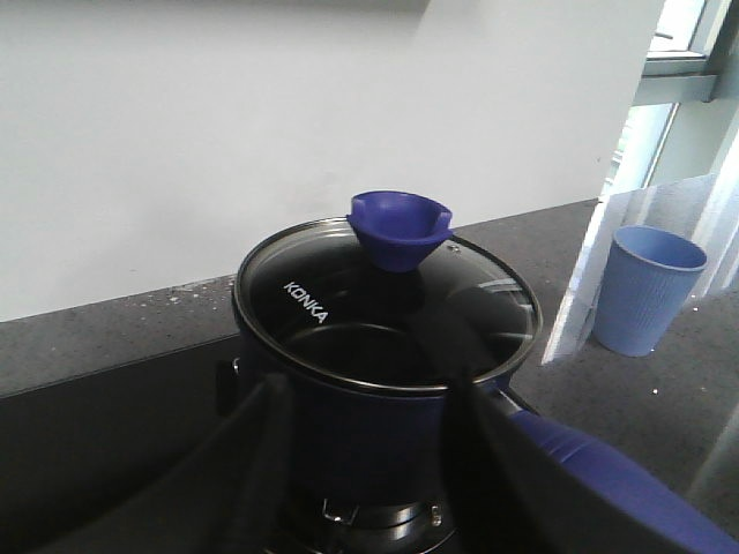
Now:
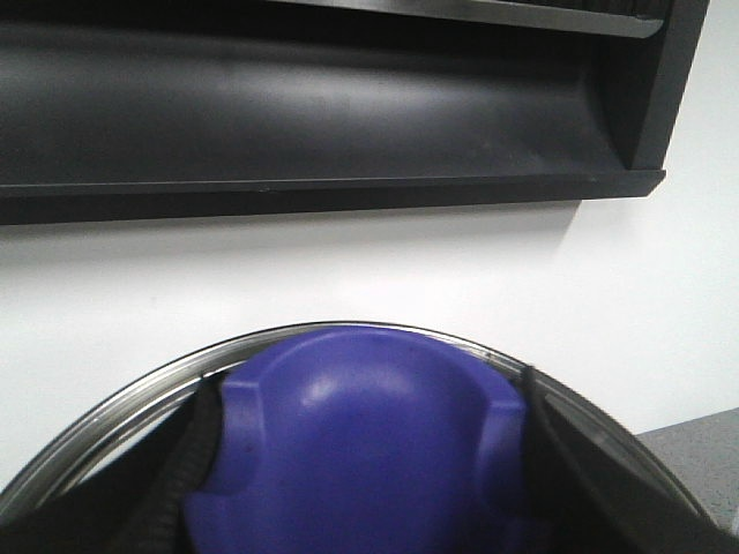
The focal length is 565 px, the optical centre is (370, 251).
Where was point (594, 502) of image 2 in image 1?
on the gripper
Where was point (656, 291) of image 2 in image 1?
[501, 82]
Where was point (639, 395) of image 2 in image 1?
[484, 182]
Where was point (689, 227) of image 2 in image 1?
[533, 19]
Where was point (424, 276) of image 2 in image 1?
[284, 42]
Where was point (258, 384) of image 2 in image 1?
moved
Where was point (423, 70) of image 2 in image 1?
out of view
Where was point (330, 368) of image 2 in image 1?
moved
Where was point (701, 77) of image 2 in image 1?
out of view
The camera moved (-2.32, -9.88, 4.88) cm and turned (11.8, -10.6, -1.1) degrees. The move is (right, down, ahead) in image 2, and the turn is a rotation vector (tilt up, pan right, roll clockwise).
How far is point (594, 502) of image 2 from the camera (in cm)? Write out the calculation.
Match in image 1: it moves with the camera, so can't triangulate
Depth ≈ 6.8 cm
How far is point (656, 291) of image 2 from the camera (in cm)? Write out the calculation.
Match in image 1: (501, 82)
Lens distortion: small
Without the rotation = (501, 82) rotated by (-11.8, 10.6, 1.1) degrees = (612, 200)
Parallax in y = 200 − 291 = -91 px
Pixels from centre = 200 − 251 = -51 px
Depth = (focal length × move down − pixels from centre × move ahead) ÷ parallax = (565 × (-9.88) − (-51) × 4.88) ÷ (-91) = (-5582.2 − (-248.88)) ÷ (-91) = -5333.32 ÷ (-91) = 58.6 cm
